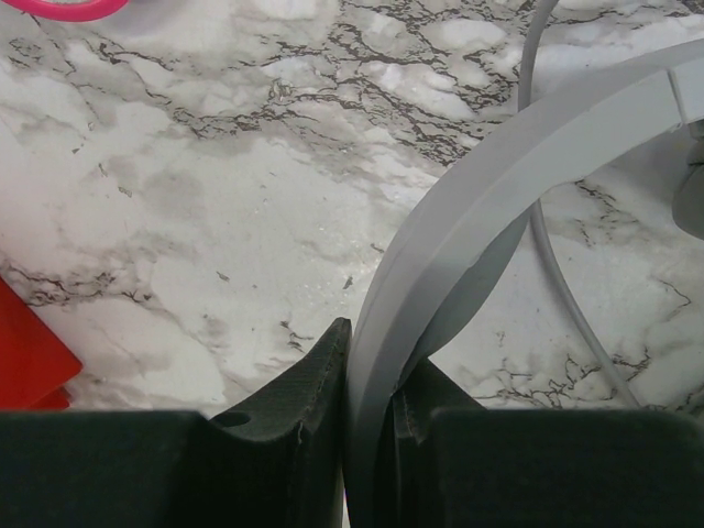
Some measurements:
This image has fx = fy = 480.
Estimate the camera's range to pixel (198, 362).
229 millimeters
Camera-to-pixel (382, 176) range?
178 millimeters
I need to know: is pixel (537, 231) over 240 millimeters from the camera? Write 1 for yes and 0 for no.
0
